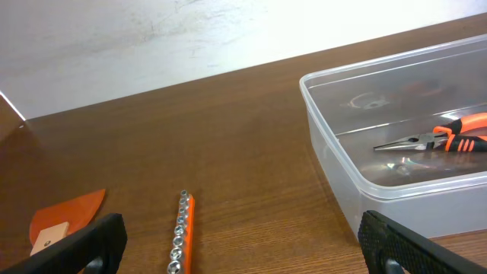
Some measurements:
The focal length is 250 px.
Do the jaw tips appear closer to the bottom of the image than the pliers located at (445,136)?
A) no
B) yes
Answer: B)
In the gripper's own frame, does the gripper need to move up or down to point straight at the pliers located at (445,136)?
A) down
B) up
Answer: A)
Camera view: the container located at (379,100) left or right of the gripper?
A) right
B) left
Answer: A)
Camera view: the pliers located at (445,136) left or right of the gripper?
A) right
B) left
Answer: A)
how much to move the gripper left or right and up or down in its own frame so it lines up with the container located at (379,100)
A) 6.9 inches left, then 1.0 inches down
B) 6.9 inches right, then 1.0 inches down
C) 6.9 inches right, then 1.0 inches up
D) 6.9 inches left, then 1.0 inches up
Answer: B)
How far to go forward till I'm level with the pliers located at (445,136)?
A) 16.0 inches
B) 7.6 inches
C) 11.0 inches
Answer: B)
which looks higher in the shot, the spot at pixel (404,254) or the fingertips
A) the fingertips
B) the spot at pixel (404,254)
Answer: A)
